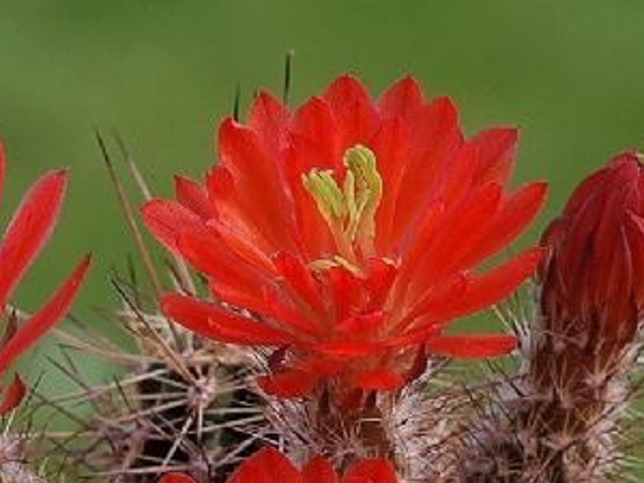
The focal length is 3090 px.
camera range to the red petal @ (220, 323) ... 38.6 centimeters
